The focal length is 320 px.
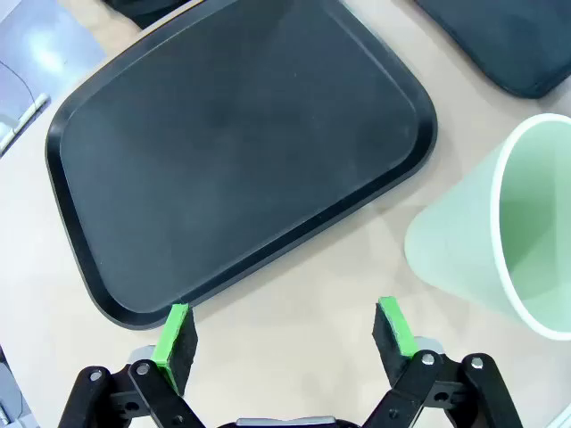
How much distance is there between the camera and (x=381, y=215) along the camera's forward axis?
0.246 metres

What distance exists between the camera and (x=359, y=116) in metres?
0.255

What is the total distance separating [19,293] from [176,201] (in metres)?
0.234

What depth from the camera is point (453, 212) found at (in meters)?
0.135

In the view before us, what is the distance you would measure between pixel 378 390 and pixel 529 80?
1.093 feet

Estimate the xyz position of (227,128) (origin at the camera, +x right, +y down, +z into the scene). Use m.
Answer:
(-0.049, -0.077, 0.264)

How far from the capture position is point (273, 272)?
24.8 cm

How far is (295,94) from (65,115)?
25.4cm

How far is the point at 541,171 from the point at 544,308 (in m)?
0.070

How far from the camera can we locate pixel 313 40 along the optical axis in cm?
26.9

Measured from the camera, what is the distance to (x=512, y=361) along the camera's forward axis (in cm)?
21.7

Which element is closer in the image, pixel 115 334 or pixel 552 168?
pixel 552 168

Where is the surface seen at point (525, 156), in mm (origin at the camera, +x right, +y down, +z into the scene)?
(118, -31, 126)

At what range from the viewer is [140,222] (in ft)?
0.861

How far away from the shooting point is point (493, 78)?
0.245 m

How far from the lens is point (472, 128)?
247 mm

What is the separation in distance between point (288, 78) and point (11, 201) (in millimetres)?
351

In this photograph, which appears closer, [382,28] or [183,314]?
[183,314]

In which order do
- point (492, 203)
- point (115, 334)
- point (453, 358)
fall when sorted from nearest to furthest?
point (492, 203)
point (453, 358)
point (115, 334)

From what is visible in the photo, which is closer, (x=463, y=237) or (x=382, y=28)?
(x=463, y=237)

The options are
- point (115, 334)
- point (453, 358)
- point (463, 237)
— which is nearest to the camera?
point (463, 237)

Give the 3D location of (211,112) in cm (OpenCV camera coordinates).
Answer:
(-6.5, -9.3, 26.8)

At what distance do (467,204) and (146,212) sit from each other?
24.3cm
